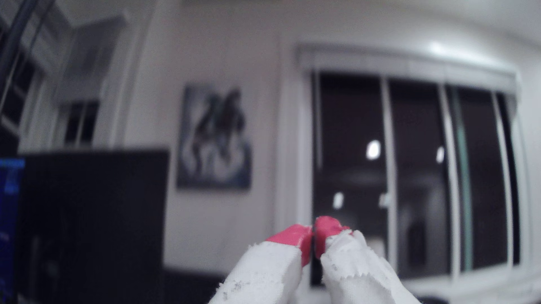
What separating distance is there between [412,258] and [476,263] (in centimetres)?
36.6

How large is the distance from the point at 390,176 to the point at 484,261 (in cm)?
67.0

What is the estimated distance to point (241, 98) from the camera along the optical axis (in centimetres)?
149.8

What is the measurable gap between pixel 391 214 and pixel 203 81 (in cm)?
102.1

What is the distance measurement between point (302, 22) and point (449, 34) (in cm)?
82.8

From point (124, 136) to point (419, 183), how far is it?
135.5cm

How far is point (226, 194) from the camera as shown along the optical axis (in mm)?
1396

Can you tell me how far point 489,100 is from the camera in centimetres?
156.6

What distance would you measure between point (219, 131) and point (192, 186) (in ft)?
0.862

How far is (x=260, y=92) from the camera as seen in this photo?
1.506 metres

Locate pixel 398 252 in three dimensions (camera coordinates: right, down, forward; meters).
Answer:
(0.491, 0.404, 1.382)

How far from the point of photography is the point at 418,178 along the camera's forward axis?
1.465 m

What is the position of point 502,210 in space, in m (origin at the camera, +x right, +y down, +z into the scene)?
(1.106, 0.264, 1.412)

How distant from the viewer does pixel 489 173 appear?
1466 millimetres

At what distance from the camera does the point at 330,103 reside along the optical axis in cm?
154.7

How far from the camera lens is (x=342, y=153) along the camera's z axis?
1489 mm

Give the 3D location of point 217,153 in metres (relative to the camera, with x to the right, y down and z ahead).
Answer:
(-0.280, -0.025, 1.438)

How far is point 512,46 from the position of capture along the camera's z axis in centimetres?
160.6
